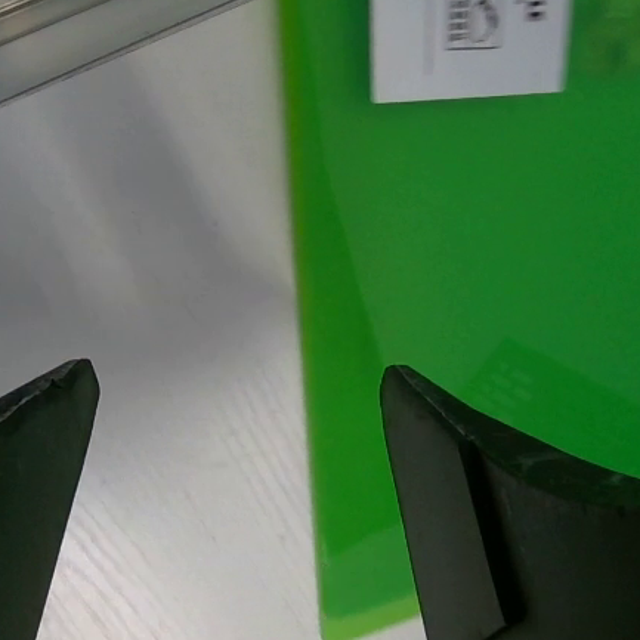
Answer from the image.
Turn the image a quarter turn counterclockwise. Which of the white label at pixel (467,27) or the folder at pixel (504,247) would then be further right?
The folder.

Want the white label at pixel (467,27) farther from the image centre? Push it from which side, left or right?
Left.

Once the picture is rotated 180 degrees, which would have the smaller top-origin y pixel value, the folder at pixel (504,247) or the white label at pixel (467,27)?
The folder.

